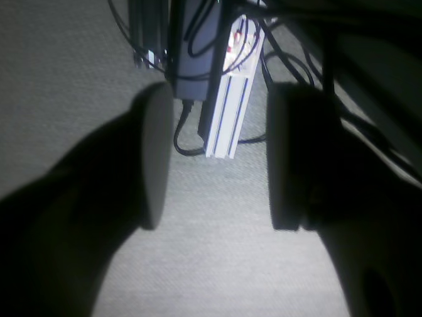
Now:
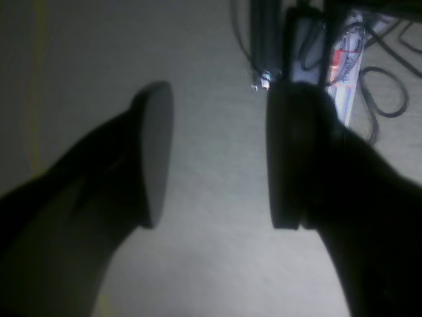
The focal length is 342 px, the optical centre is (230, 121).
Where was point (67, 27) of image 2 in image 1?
out of view
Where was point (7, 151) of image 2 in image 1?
out of view
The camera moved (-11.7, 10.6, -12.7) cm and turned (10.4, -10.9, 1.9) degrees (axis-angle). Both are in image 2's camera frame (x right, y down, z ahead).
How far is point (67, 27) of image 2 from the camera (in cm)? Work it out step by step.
Match in image 1: out of view, so can't triangulate
Estimated depth: about 38.2 cm
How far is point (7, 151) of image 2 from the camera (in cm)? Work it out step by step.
Match in image 1: out of view, so can't triangulate
Estimated depth: about 44.8 cm
